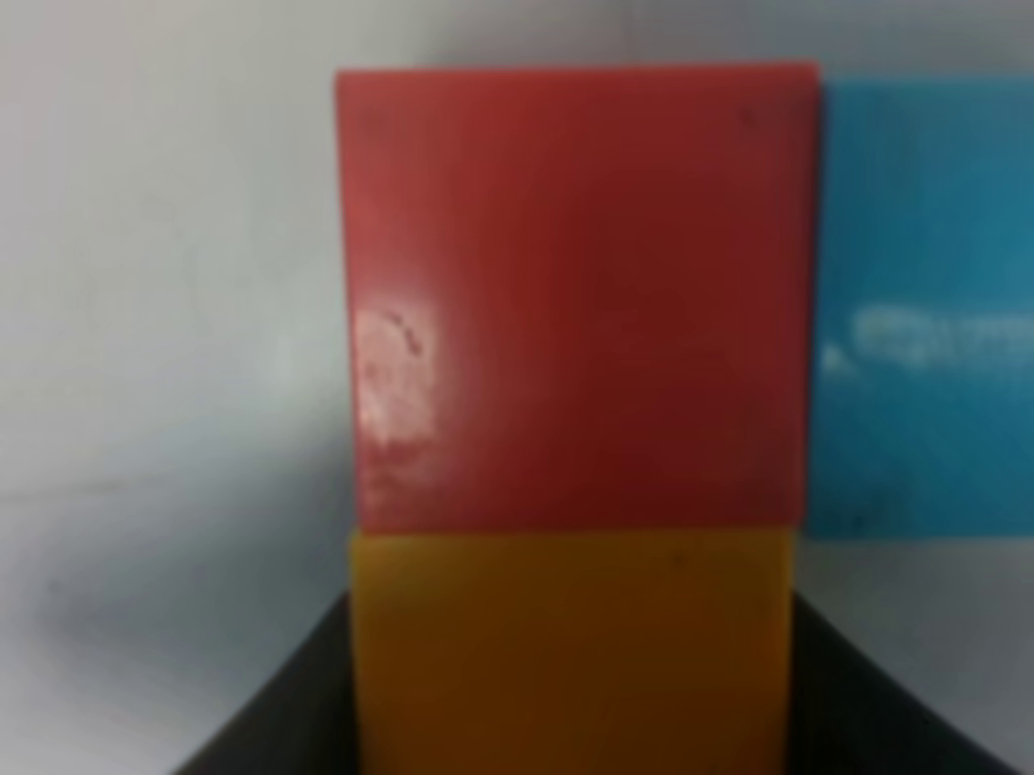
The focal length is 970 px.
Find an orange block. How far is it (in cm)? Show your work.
Position in the image: (575, 662)
Opposite edges: (353, 651), (789, 651)
Apparent size = 789 − 353 = 436 px
Physical size ≈ 4.2 cm
Distance from the camera = focal length × physical size ÷ apparent size = 970 × 4.2 ÷ 436 = 9.3 cm
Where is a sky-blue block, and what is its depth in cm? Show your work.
Position in the image: (921, 305)
Opposite edges: (918, 81), (918, 538)
Apparent size = 538 − 81 = 457 px
Physical size ≈ 4.5 cm
Distance from the camera = focal length × physical size ÷ apparent size = 970 × 4.5 ÷ 457 = 9.6 cm
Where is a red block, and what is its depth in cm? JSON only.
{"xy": [575, 293], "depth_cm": 8.9}
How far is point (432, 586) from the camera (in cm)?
9.4
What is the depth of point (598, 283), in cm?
8.9
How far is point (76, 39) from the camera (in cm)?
11.9
